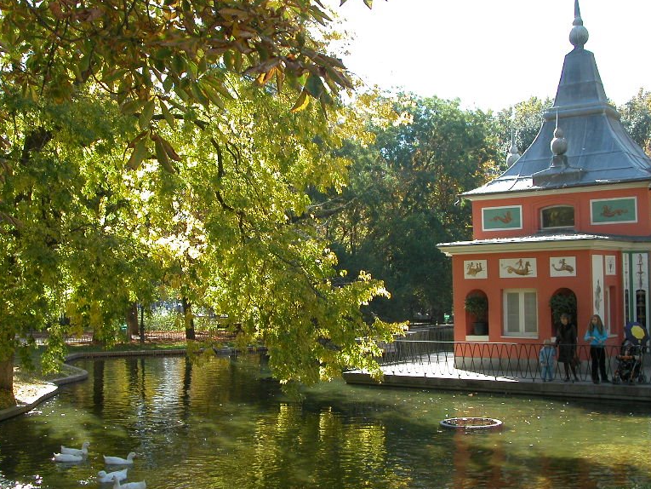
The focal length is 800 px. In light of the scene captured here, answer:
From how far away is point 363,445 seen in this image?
1697 cm

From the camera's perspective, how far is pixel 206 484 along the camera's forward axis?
1338 cm

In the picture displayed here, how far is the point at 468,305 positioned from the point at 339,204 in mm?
17651

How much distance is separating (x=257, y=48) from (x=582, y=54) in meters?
29.2

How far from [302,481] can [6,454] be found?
255 inches

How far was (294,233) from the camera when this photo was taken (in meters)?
13.3

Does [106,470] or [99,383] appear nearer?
[106,470]

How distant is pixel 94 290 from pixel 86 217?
6.48 feet

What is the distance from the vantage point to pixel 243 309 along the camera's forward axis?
13.3m

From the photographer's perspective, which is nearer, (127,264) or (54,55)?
(54,55)

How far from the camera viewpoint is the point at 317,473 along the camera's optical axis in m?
14.2

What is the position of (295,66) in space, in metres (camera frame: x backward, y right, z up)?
(-5.69, -0.21, 1.27)

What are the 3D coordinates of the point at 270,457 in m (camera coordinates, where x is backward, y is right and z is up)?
(-15.55, -1.08, -4.15)

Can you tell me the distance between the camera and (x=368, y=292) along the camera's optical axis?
44.3ft

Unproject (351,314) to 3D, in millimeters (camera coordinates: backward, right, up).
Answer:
(-13039, 426, -1140)

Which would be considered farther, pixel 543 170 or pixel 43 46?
pixel 543 170

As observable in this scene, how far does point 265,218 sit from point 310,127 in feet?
5.76

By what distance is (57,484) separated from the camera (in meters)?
13.3

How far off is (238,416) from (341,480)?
24.9 feet

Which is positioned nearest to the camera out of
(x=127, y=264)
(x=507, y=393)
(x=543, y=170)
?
(x=127, y=264)

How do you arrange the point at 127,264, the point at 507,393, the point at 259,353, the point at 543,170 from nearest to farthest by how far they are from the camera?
1. the point at 127,264
2. the point at 507,393
3. the point at 543,170
4. the point at 259,353

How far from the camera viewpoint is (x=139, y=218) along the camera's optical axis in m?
14.1

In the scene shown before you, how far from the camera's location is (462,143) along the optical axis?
161 feet
